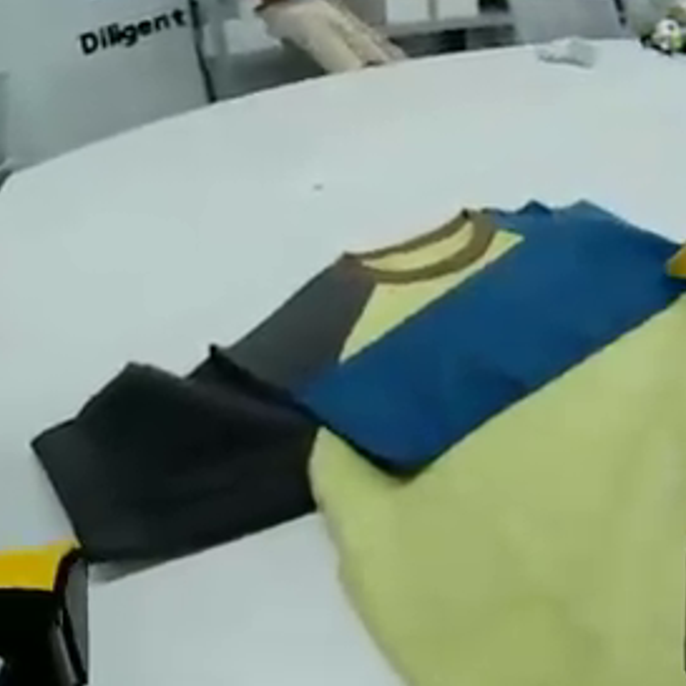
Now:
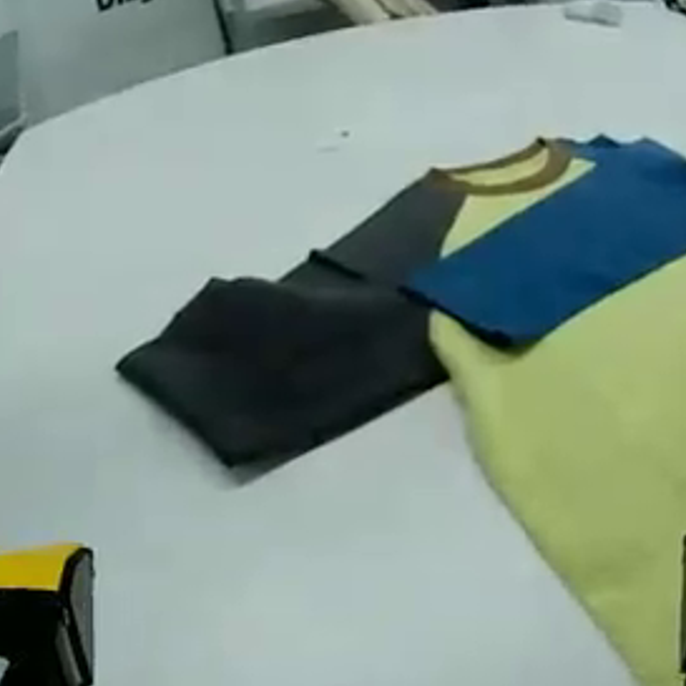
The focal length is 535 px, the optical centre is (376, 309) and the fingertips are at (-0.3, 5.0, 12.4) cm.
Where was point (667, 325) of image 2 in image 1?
[586, 428]
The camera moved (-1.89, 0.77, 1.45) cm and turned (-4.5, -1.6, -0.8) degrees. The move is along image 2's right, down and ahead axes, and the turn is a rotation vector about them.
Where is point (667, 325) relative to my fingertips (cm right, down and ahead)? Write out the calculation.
Same point in image 1: (586, 428)
Lens distortion: too large to triangulate
Depth ≈ 28.0 cm
Right of the camera ≈ 17.0 cm
Down from the camera ≈ 0.9 cm
Offset = (right, down, depth) − fingertips = (17.0, 0.9, 28.0) − (-0.3, 5.0, 12.4) = (17.3, -4.1, 15.6) cm
If I closed now, would that point be between the fingertips? no
